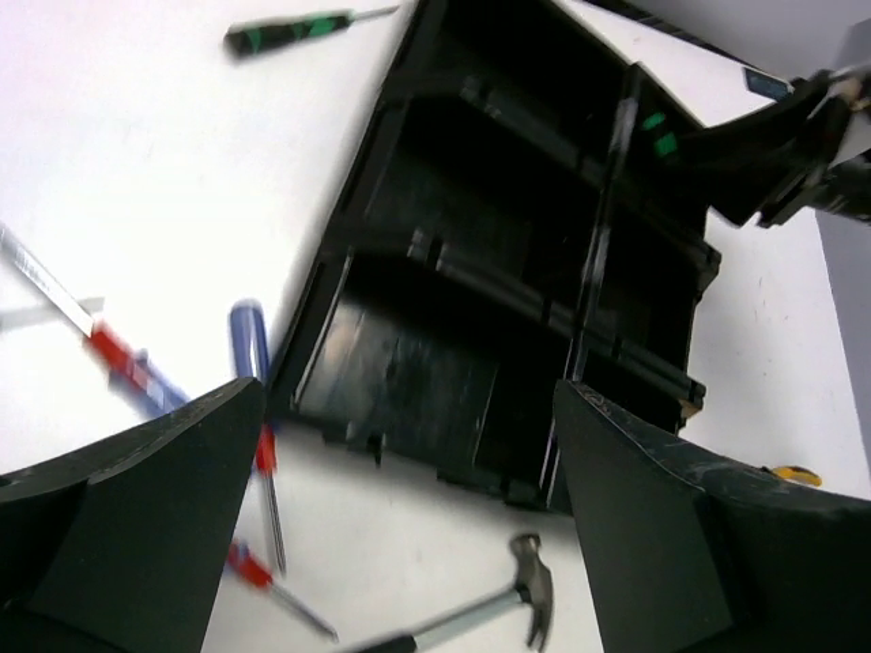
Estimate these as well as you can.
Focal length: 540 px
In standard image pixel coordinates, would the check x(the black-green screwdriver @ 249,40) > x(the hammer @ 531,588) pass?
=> No
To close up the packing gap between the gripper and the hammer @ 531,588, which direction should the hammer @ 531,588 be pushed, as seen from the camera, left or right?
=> Left
